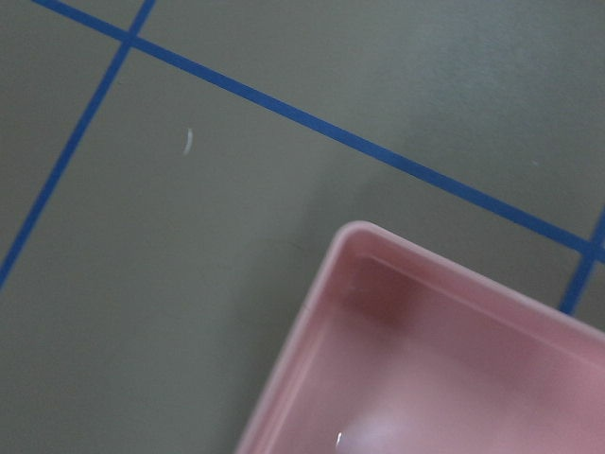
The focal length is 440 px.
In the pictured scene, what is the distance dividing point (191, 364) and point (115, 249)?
113 millimetres

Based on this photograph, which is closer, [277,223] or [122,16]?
[277,223]

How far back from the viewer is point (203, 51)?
14.54 inches

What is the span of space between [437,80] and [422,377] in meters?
0.23

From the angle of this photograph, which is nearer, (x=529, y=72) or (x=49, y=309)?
(x=529, y=72)

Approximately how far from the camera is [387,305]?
12.69 inches

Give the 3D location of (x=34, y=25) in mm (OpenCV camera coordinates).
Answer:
(-245, -182, 395)

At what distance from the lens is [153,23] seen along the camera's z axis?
0.38 metres

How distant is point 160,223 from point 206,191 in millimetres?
46

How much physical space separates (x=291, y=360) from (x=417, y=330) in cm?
11.9

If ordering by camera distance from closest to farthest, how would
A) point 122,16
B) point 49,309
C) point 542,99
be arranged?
point 542,99
point 49,309
point 122,16

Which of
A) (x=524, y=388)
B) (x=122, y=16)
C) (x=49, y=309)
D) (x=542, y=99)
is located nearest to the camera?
(x=524, y=388)

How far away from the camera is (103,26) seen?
0.39m

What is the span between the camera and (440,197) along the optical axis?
0.33 meters

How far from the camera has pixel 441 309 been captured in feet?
1.04

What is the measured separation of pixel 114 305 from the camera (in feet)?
1.16

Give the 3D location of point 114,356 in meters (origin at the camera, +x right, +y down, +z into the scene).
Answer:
(-0.151, 0.104, 0.349)

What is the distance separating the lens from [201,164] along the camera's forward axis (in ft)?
1.17

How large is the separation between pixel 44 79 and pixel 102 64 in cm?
5.6

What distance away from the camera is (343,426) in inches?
12.48

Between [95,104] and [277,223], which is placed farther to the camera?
[95,104]

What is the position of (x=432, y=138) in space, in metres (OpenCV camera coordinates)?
(0.099, -0.067, 0.336)

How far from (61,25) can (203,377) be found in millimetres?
334
